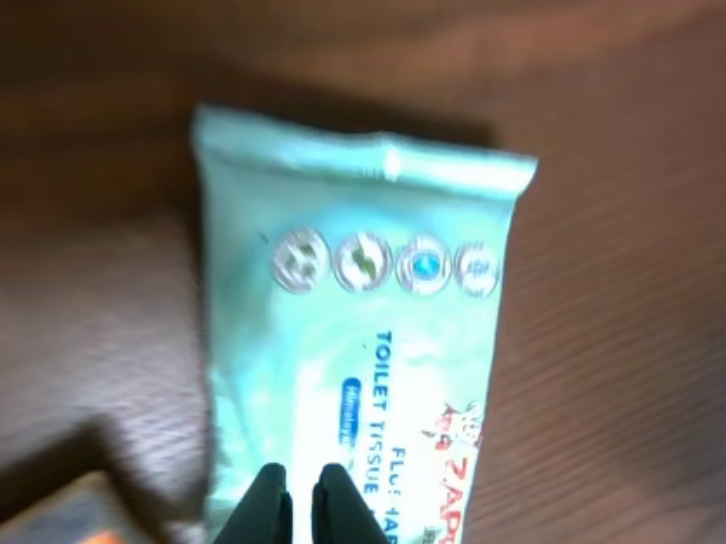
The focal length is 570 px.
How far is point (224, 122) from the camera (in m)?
0.125
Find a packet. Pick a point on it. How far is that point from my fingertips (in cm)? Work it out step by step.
Where the fingertips would meet: at (291, 494), depth ≈ 9.5 cm
Packet: at (356, 219), depth ≈ 12.6 cm
Forward = object depth − fingertip depth = 12.6 − 9.5 = 3.1 cm
Right of the fingertips ≈ 1.4 cm
Down from the fingertips ≈ -5.1 cm
Distance = √(forward² + right² + down²) = √(3.1² + 1.4² + (-5.1)²) = 6.1 cm
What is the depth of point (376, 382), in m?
0.132
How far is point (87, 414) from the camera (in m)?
0.143
